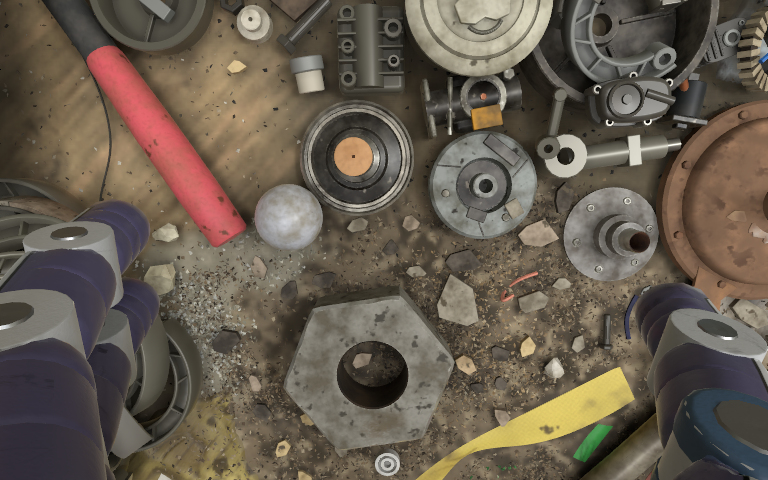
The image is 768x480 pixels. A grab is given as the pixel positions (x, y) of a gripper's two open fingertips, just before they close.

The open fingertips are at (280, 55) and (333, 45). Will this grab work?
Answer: No

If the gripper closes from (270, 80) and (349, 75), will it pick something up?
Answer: Yes

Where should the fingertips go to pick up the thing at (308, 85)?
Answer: [[284, 82], [337, 74]]

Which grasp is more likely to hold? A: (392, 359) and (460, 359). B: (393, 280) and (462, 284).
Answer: A

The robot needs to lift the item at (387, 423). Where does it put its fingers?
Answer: [[282, 353], [355, 360]]

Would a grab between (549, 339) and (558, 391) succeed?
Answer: Yes

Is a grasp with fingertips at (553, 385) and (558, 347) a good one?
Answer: Yes

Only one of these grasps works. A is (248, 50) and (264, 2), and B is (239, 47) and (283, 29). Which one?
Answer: A

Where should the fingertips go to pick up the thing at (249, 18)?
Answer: [[236, 45], [277, 6]]

